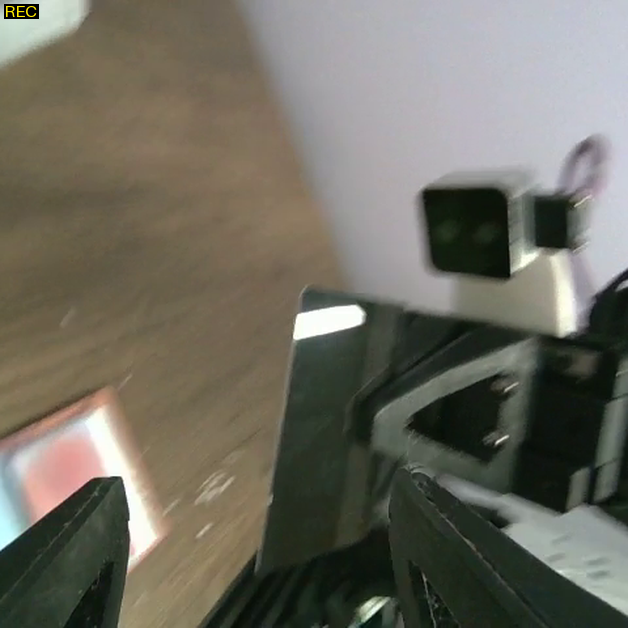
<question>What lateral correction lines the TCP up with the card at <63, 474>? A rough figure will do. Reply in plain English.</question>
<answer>I'd say 0.11 meters to the left.</answer>
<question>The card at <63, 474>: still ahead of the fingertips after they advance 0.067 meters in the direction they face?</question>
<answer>Yes</answer>
